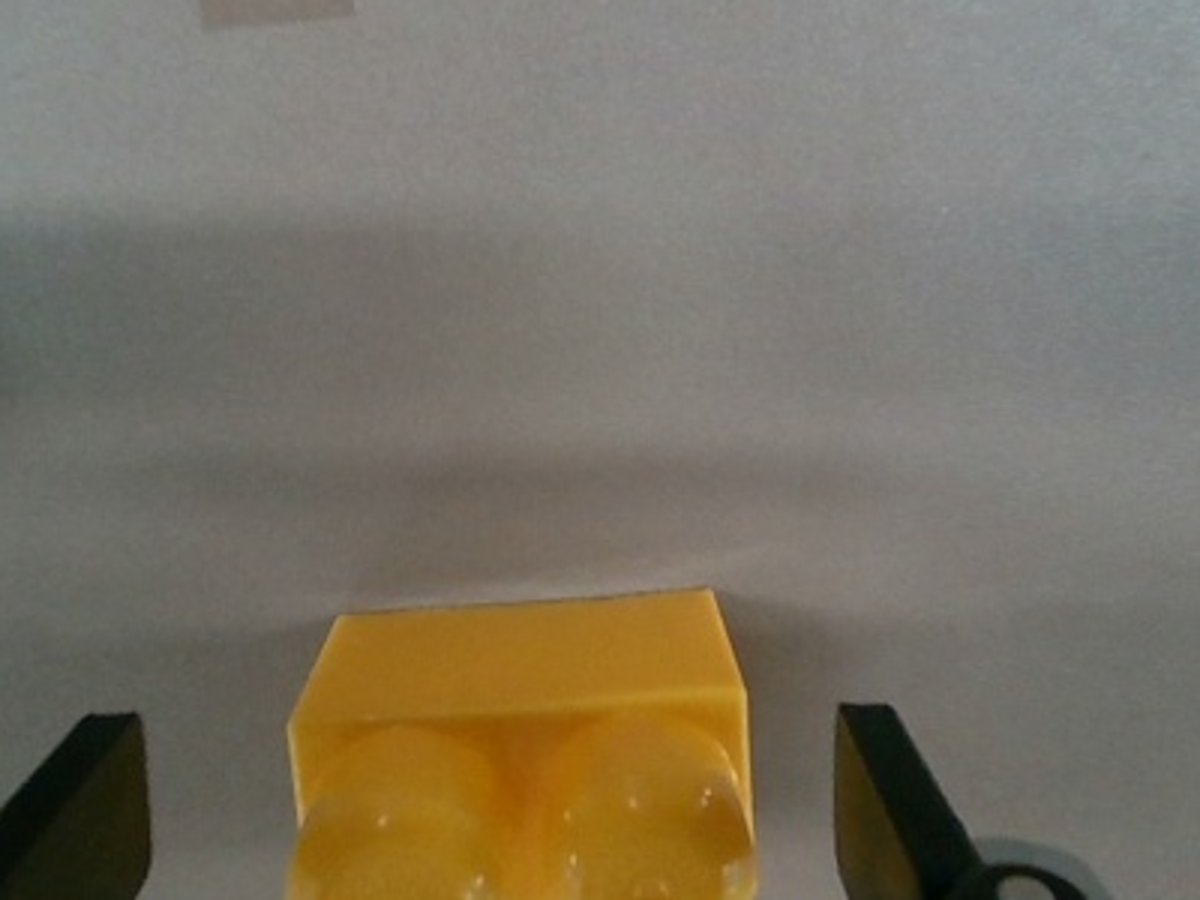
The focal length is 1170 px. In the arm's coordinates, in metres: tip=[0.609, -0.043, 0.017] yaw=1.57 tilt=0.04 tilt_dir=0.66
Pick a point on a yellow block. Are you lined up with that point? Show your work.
Yellow block: pixel (520, 784)
Going straight down, the gripper lands at: (497, 731)
Error right in the picture ≈ 0.004 m
Error up in the picture ≈ -0.004 m
Picture right, in the arm's axes = (cos(yaw), sin(yaw)) = (cos(1.57), sin(1.57)) = (0.001, 1.000)
Picture up, in the arm's axes = (-sin(yaw), cos(yaw)) = (-1.000, 0.001)
Move = error right · picture right + error up · picture up = 0.004 · (0.001, 1.000) + (-0.004) · (-1.000, 0.001) = (0.004, 0.004) m
Target = tip + move = (0.609, -0.043) + (0.004, 0.004) = (0.613, -0.039) m
Length of the move = √(0.004² + 0.004²) = 0.006 m
Lined up (within 0.02 m)? 0.006 < 0.02, so yes
